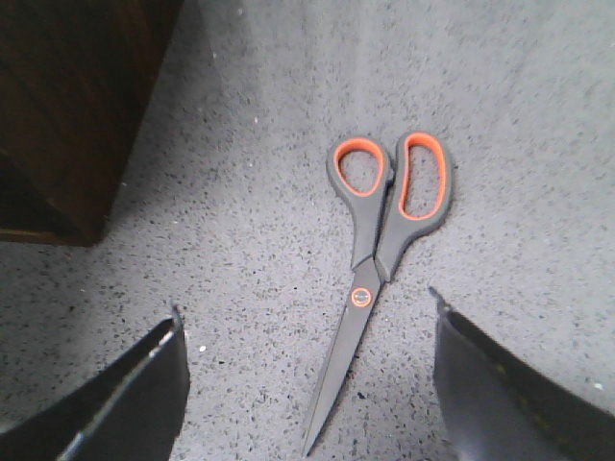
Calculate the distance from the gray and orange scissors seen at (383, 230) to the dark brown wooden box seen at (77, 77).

Approximately 0.182 metres.

